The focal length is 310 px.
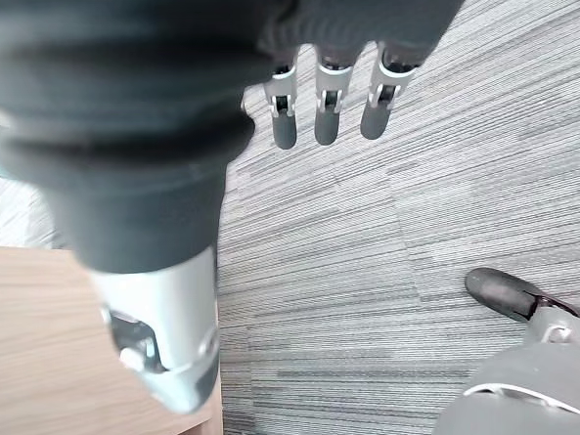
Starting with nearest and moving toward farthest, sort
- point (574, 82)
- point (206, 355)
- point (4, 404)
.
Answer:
1. point (206, 355)
2. point (4, 404)
3. point (574, 82)

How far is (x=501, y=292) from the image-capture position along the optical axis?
0.508 meters

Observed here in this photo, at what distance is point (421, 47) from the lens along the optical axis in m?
0.085

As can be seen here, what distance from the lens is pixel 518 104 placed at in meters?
0.568

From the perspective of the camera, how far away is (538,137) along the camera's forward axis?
1.790ft

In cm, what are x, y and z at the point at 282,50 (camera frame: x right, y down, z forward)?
(-0.2, -3.5, 6.6)

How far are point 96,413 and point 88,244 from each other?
659mm

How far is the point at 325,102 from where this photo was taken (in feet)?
0.553

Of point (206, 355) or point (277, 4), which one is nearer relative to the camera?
point (277, 4)

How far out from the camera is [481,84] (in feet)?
1.980

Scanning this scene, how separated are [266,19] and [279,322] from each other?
0.751 meters

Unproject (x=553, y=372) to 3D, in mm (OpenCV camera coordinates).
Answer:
(171, 102, 210)

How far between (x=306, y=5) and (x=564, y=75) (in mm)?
685

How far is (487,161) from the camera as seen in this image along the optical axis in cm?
57.8

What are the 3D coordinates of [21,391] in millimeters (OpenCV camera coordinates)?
(-432, 280, 458)

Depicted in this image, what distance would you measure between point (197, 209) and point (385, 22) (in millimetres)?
57

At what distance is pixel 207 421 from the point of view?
2.502 feet

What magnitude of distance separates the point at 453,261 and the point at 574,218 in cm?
17.9

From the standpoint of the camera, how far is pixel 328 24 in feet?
0.213

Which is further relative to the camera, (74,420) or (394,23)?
(74,420)

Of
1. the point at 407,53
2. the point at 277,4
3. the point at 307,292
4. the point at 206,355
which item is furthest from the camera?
the point at 307,292

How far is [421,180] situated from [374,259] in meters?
0.181

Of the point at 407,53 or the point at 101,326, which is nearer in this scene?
the point at 407,53
